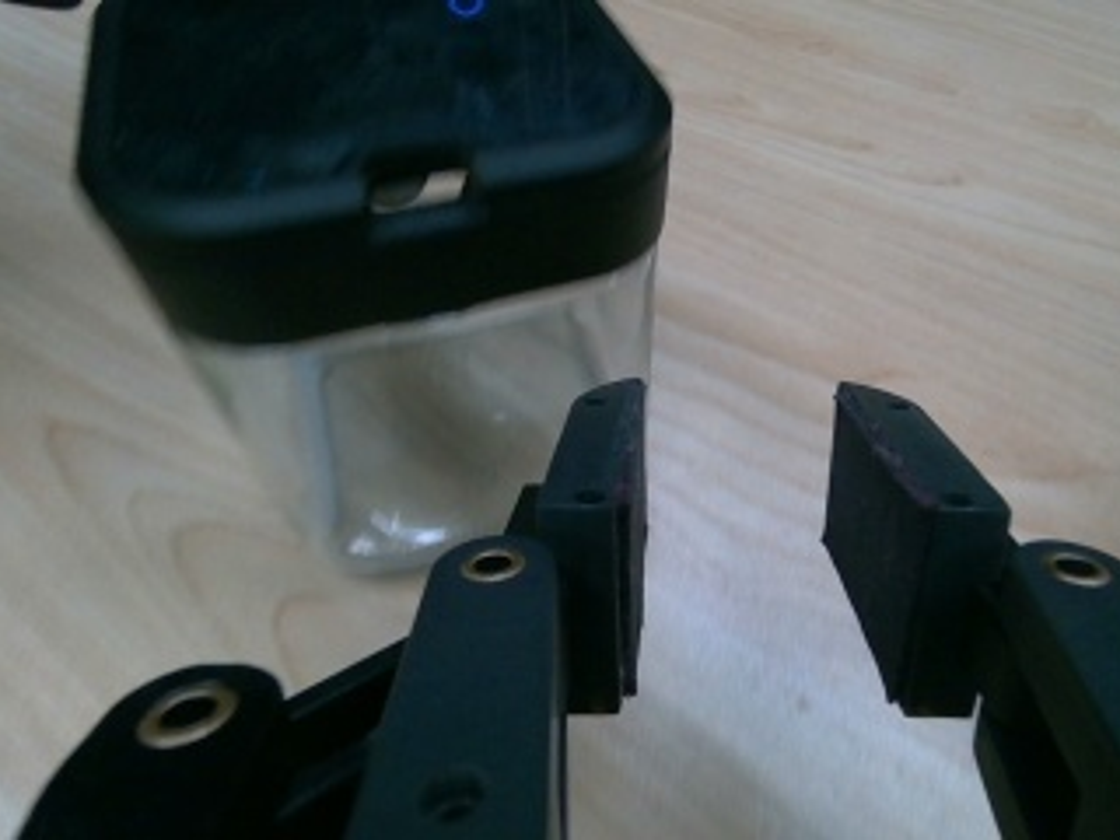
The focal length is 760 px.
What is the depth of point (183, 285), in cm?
8.8
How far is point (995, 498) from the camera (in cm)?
7.5
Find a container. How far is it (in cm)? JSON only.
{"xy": [372, 166], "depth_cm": 8.9}
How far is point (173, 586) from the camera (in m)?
0.15
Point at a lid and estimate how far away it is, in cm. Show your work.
Location: (278, 113)
Edges: (78, 171), (663, 171)
Apparent size = 663 - 78 = 585 px
Real size ≈ 6.8 cm
Distance from the camera = focal length * real size / apparent size = 760 * 6.8 / 585 = 8.8 cm
